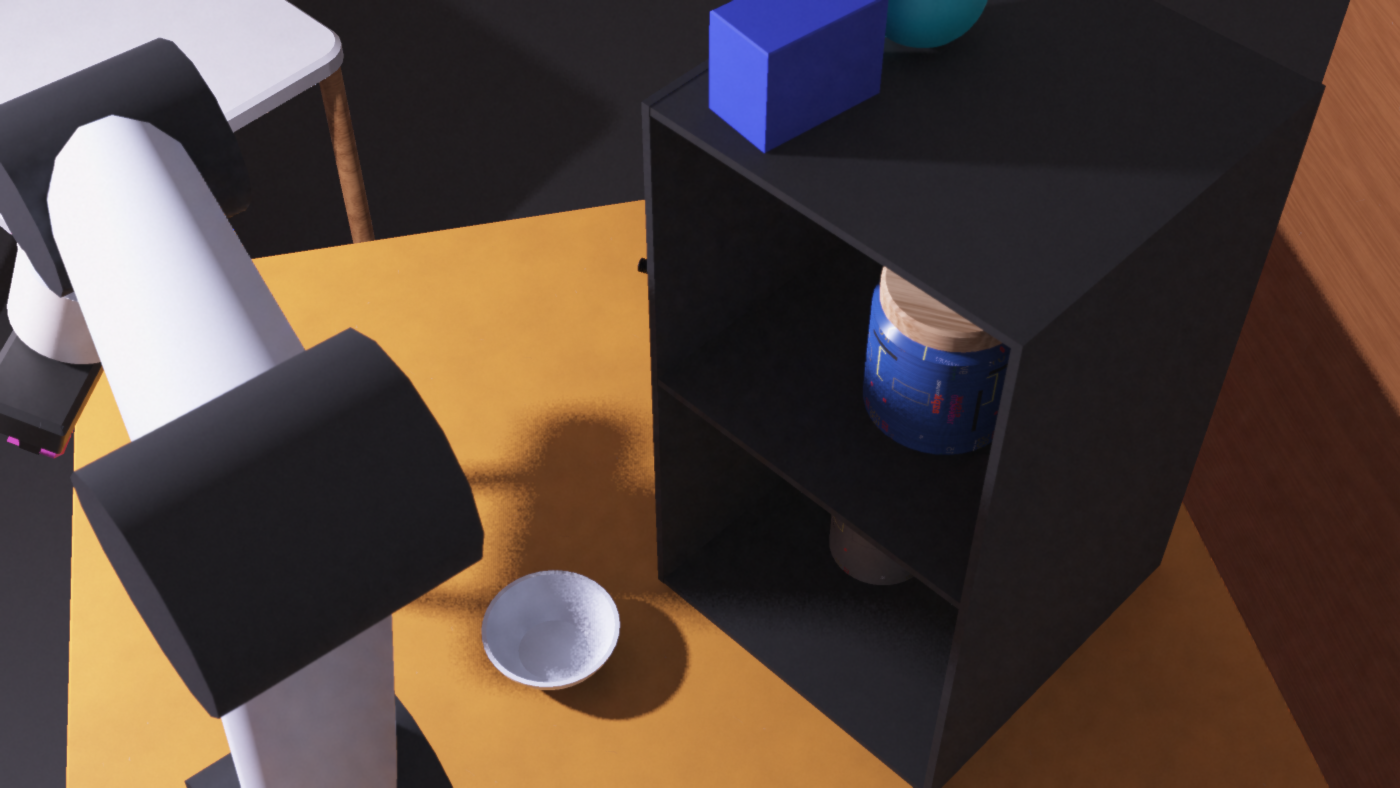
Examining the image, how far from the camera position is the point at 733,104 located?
82.4cm

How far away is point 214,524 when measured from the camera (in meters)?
0.572

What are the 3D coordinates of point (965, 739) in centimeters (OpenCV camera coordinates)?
(16.1, 20.9, 103.5)

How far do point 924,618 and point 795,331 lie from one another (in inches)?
9.19

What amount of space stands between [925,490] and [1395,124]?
69.0 cm

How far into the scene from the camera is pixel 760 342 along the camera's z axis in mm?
1018

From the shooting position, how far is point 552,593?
1131mm

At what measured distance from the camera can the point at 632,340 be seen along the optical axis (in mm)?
1304

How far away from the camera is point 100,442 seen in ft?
4.064

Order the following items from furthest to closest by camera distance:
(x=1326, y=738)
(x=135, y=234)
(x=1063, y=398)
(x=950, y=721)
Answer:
1. (x=1326, y=738)
2. (x=950, y=721)
3. (x=1063, y=398)
4. (x=135, y=234)

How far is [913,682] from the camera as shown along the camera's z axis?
1099 millimetres

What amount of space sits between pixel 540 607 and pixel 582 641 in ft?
0.121

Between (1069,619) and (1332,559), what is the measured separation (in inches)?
26.37

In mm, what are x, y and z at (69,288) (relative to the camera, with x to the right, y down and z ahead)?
(-330, -55, 894)

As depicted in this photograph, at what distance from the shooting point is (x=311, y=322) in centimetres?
131.7

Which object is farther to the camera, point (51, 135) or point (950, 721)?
point (950, 721)

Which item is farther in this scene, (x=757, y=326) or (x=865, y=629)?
(x=865, y=629)

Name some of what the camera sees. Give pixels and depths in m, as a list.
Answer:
- bowl (550, 629): 1.128 m
